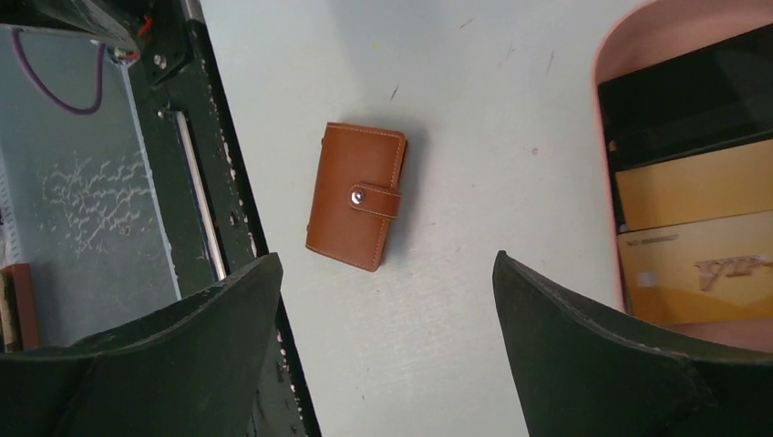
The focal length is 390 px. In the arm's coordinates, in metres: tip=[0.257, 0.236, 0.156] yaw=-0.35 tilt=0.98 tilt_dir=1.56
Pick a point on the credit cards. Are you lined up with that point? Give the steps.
Credit cards: pixel (697, 182)
Going straight down, the gripper lands at: (477, 244)
Error right in the image ≈ 0.125 m
Error up in the image ≈ 0.038 m
Image right, in the arm's axes = (cos(yaw), sin(yaw)) = (cos(-0.35), sin(-0.35)) = (0.939, -0.343)
Image up, in the arm's axes = (-sin(yaw), cos(yaw)) = (0.343, 0.939)
Move = error right * image right + error up * image up = 0.125 * (0.939, -0.343) + 0.038 * (0.343, 0.939) = (0.130, -0.007) m
Target = tip + move = (0.257, 0.236) + (0.130, -0.007) = (0.387, 0.229) m
Length of the move = sqrt(0.130^2 + (-0.007)^2) = 0.130 m
Lined up (within 0.02 m)? 0.130 >= 0.02, so no
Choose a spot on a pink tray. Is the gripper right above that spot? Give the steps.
Pink tray: pixel (628, 27)
Going straight down, the gripper lands at: (477, 244)
Error right in the image ≈ 0.090 m
Error up in the image ≈ 0.118 m
Image right, in the arm's axes = (cos(yaw), sin(yaw)) = (cos(-0.35), sin(-0.35)) = (0.939, -0.343)
Image up, in the arm's axes = (-sin(yaw), cos(yaw)) = (0.343, 0.939)
Move = error right * image right + error up * image up = 0.090 * (0.939, -0.343) + 0.118 * (0.343, 0.939) = (0.125, 0.080) m
Target = tip + move = (0.257, 0.236) + (0.125, 0.080) = (0.382, 0.316) m
Length of the move = sqrt(0.125^2 + 0.080^2) = 0.148 m
Lined up (within 0.02 m)? 0.148 >= 0.02, so no
